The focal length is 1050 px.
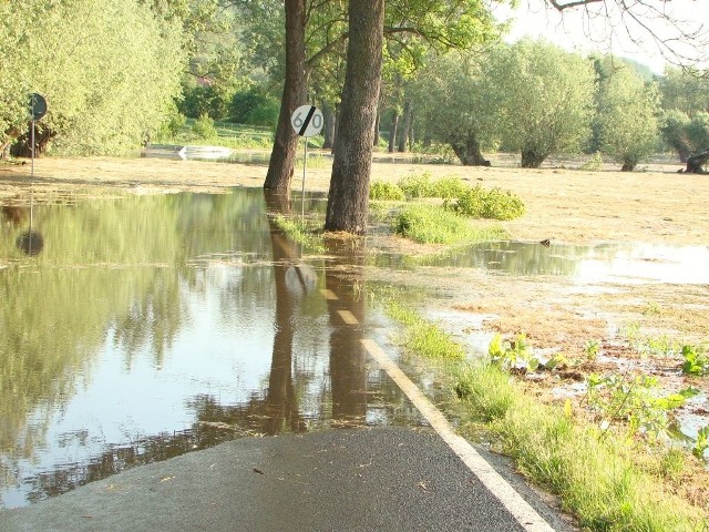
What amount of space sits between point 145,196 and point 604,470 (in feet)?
74.1

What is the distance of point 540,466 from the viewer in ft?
18.7

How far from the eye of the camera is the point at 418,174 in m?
46.8

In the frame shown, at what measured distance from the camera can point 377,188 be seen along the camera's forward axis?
3016cm

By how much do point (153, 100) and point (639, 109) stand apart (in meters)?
35.6

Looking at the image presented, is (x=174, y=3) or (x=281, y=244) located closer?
(x=281, y=244)

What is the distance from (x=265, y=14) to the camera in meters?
66.2

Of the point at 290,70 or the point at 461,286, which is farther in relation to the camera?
the point at 290,70

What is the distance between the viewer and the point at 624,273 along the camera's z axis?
15305 mm

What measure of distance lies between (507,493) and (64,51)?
33.5m

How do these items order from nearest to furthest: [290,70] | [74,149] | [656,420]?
[656,420] → [290,70] → [74,149]

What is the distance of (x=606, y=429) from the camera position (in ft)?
20.6

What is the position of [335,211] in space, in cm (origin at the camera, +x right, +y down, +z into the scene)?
(-34, -96, 1836)

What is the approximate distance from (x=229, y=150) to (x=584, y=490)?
69.0 meters

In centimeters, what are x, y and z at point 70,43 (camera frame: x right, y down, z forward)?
(-987, -772, 3644)

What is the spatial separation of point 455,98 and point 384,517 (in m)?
65.3

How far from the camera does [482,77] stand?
2714 inches

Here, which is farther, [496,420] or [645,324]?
[645,324]

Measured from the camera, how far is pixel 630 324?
10.7 m

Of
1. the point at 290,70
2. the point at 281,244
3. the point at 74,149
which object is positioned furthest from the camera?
the point at 74,149

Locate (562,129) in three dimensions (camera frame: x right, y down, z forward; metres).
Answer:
(12.96, -8.54, 65.44)

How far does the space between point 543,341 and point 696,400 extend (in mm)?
2059

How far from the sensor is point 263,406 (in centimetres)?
694
